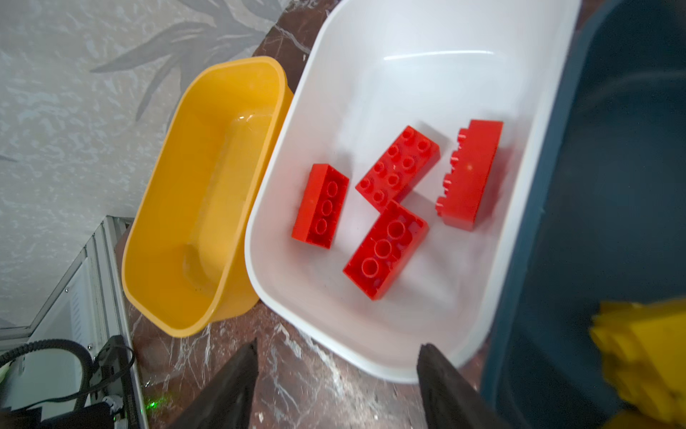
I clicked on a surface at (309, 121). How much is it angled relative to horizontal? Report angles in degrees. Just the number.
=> 81
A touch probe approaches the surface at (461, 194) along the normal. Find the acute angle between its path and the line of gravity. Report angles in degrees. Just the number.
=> 2
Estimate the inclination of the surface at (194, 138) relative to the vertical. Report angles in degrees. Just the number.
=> 6
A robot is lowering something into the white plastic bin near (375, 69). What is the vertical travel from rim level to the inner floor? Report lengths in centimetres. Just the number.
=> 6
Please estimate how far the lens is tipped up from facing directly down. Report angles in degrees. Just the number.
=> 29
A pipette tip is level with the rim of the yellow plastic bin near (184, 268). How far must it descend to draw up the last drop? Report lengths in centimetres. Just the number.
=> 6
